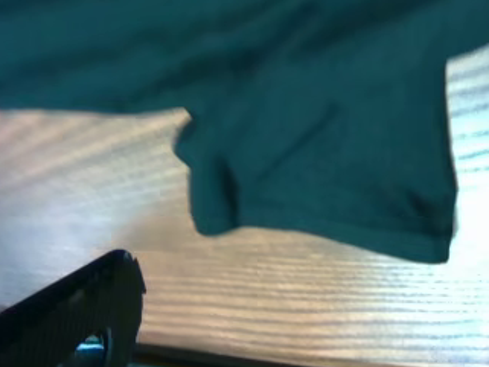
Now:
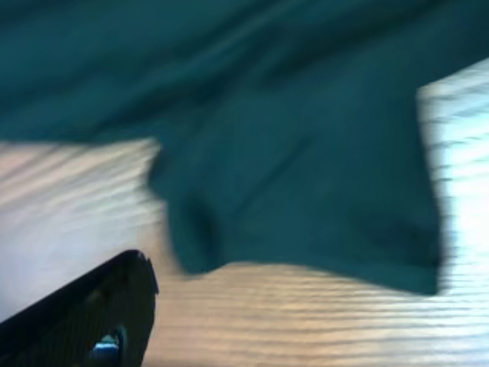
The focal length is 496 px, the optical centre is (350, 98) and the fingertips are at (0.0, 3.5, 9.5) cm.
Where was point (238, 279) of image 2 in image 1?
[248, 244]
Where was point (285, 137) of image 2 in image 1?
[310, 108]
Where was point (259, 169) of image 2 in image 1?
[282, 137]
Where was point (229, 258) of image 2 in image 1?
[243, 222]
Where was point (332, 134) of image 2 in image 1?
[356, 105]
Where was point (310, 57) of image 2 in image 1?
[340, 33]
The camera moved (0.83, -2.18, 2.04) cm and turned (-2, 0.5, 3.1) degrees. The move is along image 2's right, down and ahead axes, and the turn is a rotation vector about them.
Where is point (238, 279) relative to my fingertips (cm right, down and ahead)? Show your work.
Same point in image 1: (248, 244)
Lens distortion: small
With the camera's turn undone = (248, 244) rotated by (2, -0.5, -3.1) degrees = (252, 231)
Shift in y = 231 − 279 = -48 px
Pixels from centre = 231 − 98 = 133 px
Depth = (focal length × move down − pixels from centre × move ahead) / shift = (496 × (-2.18) − 133 × 2.04) / (-48) = (-1081.28 − 271.32) / (-48) = -1352.6 / (-48) = 28.2 cm
Right of the camera = (x − centre x) × depth / focal length = (238 − 350) × 28.2 / 496 = -6.4 cm
Down from the camera = (y − centre y) × depth / focal length = (279 − 98) × 28.2 / 496 = 10.3 cm
From the fingertips = (right, down, depth) − fingertips = (-6.4, 10.3, 28.2) − (0.0, 3.5, 9.5) = (-6.4, 6.8, 18.7) cm
Would closing now pinch that exact spot? no
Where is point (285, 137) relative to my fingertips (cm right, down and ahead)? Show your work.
Same point in image 1: (310, 108)
Lens distortion: small
With the camera's turn undone = (310, 108) rotated by (2, -0.5, -3.1) degrees = (306, 93)
Shift in y = 93 − 137 = -44 px
Pixels from centre = 93 − 98 = -5 px
Depth = (focal length × move down − pixels from centre × move ahead) / shift = (496 × (-2.18) − (-5) × 2.04) / (-44) = (-1081.28 − (-10.2)) / (-44) = -1071.08 / (-44) = 24.3 cm
Right of the camera = (x − centre x) × depth / focal length = (285 − 350) × 24.3 / 496 = -3.2 cm
Down from the camera = (y − centre y) × depth / focal length = (137 − 98) × 24.3 / 496 = 1.9 cm
From the fingertips = (right, down, depth) − fingertips = (-3.2, 1.9, 24.3) − (0.0, 3.5, 9.5) = (-3.2, -1.6, 14.8) cm
Would closing now pinch that exact spot? no
